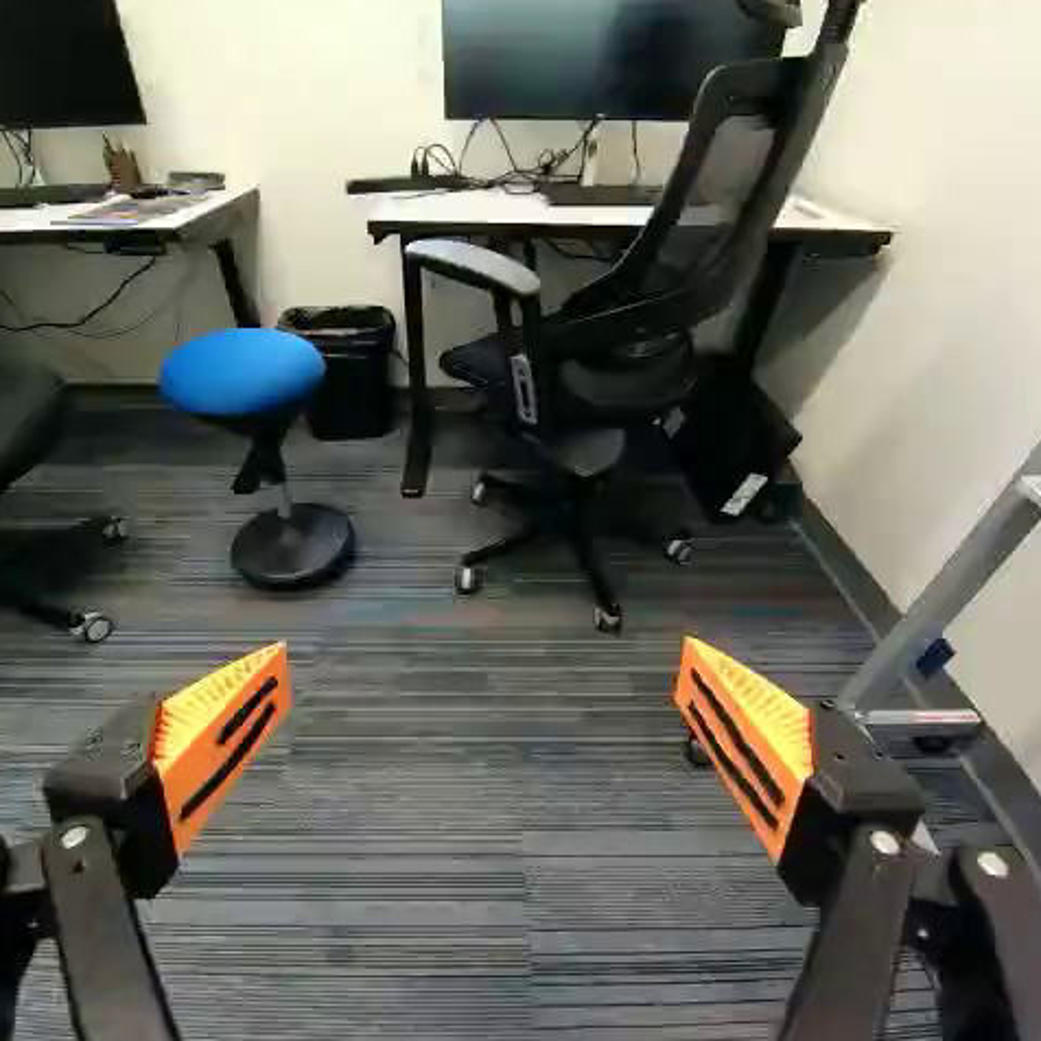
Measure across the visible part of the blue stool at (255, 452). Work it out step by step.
Physical size ≈ 60.9 cm
Edges: (233, 328), (280, 588)
Size in pixels = √((280 - 233)² + (588 - 328)²) = 264 px
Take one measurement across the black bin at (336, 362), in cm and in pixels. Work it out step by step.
Physical size ≈ 44.4 cm
Edges: (336, 309), (336, 438)
Size in pixels = 438 - 309 = 129 px
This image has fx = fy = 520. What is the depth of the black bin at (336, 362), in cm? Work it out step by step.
Distance from the camera = focal length × physical size / size in pixels = 520 × 44.4 / 129 = 179.0 cm
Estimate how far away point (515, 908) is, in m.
0.85
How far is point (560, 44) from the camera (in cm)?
125.2
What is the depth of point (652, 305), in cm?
84.4
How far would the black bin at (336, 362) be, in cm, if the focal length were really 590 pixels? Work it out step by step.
Distance from the camera = focal length × physical size / size in pixels = 590 × 44.4 / 129 = 203.1 cm
